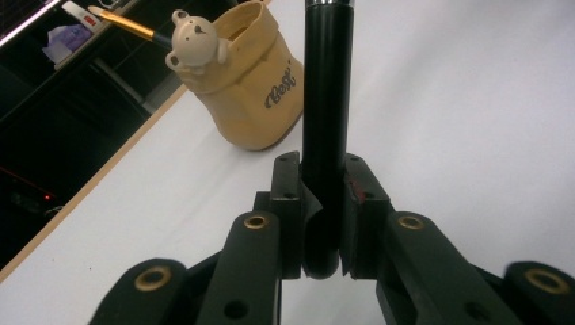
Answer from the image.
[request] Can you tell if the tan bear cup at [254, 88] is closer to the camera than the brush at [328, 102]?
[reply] no
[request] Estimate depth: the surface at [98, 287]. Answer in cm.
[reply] It's 23.1 cm away.
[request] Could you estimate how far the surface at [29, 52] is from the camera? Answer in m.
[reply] That's 1.234 m.
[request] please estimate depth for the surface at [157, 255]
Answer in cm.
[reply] The depth is 21.8 cm.
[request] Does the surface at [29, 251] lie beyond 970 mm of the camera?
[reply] no
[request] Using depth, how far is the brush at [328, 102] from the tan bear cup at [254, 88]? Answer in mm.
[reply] That's roughly 120 mm.
